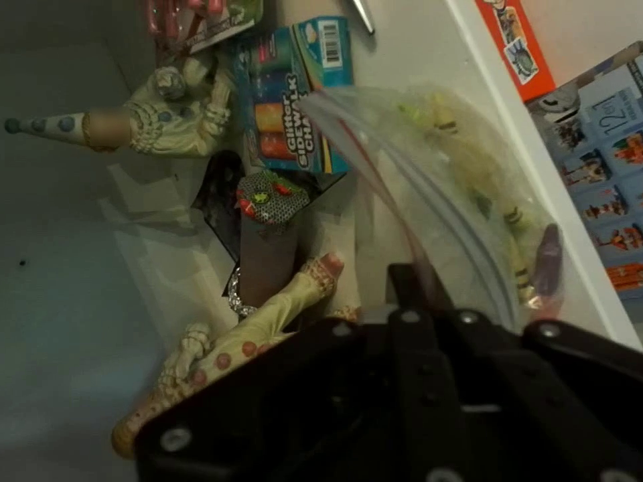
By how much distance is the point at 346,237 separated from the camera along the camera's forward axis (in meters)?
0.36

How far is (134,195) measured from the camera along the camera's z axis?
551mm

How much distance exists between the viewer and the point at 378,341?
0.410 feet

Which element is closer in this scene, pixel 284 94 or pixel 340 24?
pixel 340 24

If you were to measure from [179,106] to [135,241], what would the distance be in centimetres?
20.9

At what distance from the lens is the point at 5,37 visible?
0.49 m

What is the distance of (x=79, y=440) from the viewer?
470 millimetres

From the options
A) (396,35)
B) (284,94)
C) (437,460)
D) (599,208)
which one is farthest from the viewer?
(599,208)

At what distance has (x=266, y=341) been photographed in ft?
1.12

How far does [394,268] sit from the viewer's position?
162mm

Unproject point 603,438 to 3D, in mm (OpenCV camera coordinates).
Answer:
(44, 31, 77)

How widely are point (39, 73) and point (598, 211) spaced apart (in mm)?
581

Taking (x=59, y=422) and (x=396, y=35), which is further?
(x=59, y=422)

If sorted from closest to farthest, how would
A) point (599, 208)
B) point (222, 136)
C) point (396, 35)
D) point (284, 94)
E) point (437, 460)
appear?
point (437, 460) → point (396, 35) → point (284, 94) → point (222, 136) → point (599, 208)

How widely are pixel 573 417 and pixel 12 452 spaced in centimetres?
51.0

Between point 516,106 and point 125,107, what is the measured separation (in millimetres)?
280

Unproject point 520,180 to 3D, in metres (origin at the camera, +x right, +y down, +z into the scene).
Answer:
(0.097, -0.030, 0.240)

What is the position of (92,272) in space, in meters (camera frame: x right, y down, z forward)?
(-0.238, 0.032, 0.512)

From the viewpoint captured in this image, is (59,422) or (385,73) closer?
(385,73)

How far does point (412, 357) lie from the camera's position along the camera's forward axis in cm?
10.2

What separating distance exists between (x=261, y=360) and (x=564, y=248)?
0.18 meters

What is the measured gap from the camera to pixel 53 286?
49.2cm

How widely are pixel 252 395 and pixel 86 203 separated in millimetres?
496
